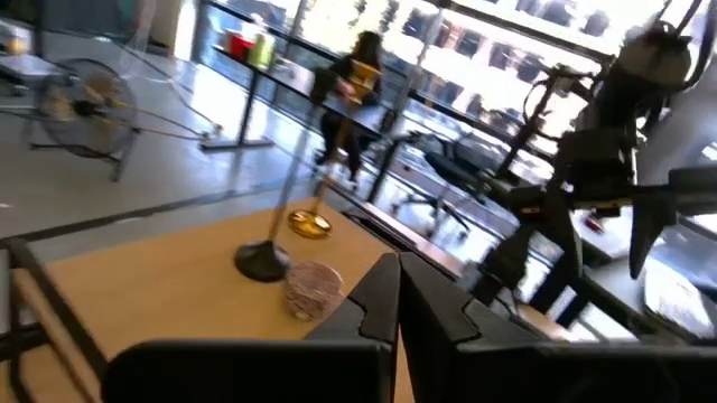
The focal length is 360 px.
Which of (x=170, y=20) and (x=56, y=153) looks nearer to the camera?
(x=56, y=153)

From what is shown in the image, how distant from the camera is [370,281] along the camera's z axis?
0.272 feet

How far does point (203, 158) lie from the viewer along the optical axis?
2.749m

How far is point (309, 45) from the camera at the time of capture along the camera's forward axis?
3825 mm

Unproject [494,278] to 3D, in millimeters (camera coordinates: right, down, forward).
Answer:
(264, 146, 720)

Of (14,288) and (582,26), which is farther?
(582,26)

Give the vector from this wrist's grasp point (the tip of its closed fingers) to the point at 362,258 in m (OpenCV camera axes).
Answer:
(-0.009, 0.058, 0.417)

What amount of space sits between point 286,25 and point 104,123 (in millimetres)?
2389

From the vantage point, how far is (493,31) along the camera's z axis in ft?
10.241

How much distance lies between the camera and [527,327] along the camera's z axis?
0.760 meters

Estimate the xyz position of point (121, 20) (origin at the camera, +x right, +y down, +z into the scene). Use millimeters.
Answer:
(-2708, -2080, 4040)

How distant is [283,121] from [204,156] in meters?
1.458

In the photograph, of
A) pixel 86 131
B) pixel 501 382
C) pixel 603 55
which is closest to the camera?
pixel 501 382

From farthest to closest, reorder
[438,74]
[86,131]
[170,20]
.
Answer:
1. [170,20]
2. [438,74]
3. [86,131]

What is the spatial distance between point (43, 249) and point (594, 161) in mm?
1984

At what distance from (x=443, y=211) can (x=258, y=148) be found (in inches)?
69.47

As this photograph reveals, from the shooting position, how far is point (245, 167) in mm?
2883

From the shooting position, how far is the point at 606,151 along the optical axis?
33.7 centimetres

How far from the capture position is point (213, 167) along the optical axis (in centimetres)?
269.1

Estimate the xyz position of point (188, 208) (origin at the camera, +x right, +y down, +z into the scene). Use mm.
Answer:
(-1032, 22, 2154)

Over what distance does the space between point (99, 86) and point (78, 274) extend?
2.218 metres

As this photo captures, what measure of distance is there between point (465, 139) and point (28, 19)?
365.5cm

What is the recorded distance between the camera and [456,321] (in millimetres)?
64

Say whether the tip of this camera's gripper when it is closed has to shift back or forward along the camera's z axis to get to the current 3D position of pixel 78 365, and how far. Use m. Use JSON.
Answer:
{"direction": "forward", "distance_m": 0.142}

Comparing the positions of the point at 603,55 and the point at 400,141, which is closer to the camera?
the point at 400,141

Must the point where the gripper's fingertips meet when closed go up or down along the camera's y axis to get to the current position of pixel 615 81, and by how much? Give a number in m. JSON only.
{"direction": "up", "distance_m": 0.141}

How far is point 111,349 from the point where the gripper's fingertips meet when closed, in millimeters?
286
